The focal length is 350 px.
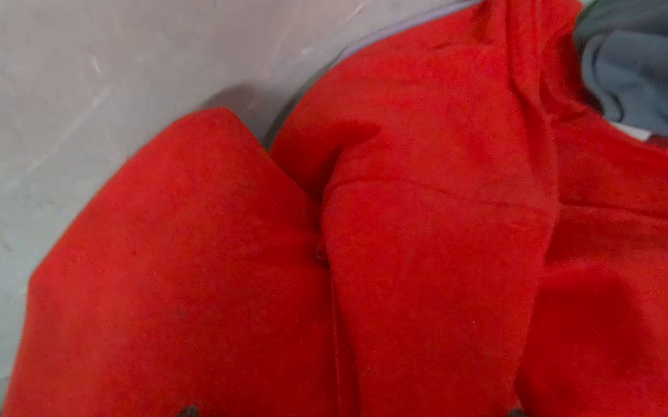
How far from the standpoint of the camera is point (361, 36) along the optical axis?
0.630 feet

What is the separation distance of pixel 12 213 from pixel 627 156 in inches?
11.64

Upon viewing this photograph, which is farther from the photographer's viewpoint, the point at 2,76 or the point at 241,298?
the point at 2,76

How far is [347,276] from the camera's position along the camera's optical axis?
0.107 meters

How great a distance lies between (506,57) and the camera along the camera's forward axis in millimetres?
159

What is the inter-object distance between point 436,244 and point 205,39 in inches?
5.07

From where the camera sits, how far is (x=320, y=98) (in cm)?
15.7

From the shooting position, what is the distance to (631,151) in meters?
0.152

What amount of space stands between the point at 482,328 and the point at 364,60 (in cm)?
12.8

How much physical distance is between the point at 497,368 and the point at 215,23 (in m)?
0.163

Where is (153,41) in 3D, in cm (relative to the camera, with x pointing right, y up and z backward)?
(-7.3, 6.4, -15.2)

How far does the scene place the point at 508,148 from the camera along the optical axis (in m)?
0.133

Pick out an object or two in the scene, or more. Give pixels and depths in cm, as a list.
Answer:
- bright red t-shirt (416, 235): 11.2 cm

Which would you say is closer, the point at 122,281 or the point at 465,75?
the point at 122,281

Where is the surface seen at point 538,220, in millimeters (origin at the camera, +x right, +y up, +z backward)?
(71, -4, -116)

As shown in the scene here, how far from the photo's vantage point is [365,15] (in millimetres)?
183

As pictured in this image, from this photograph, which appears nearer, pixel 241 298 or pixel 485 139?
pixel 241 298

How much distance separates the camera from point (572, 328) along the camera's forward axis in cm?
12.8
